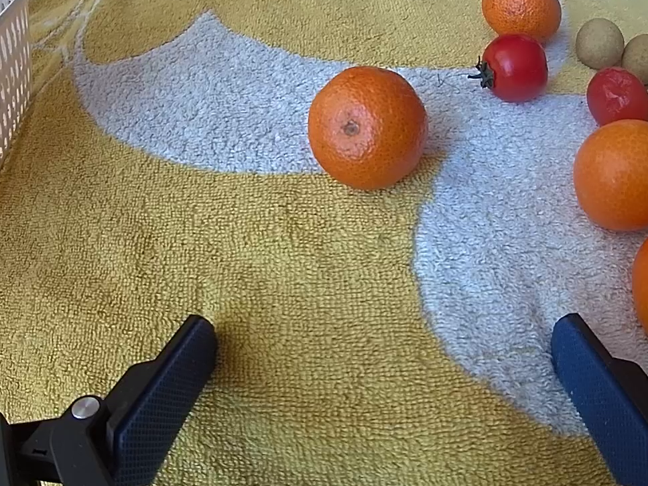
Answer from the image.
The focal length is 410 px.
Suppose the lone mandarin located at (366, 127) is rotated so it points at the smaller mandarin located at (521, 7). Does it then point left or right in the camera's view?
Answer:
right
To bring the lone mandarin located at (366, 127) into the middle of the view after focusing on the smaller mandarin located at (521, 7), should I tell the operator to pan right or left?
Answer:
left
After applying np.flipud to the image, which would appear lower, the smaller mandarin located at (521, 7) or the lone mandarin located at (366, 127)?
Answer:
the smaller mandarin
